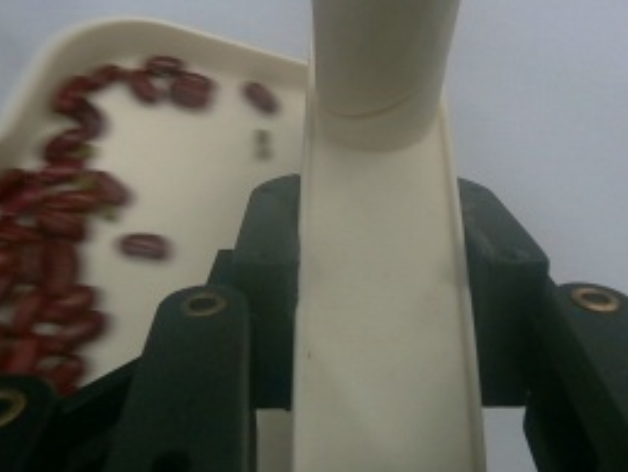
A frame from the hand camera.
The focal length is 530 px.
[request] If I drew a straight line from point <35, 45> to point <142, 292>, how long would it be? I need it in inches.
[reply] Roughly 4.6 inches in a straight line.
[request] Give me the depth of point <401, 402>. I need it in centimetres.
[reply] Looks like 7.3 centimetres.
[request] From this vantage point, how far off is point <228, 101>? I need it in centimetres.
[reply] I'd estimate 20.3 centimetres.
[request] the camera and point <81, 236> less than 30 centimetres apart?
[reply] Yes.
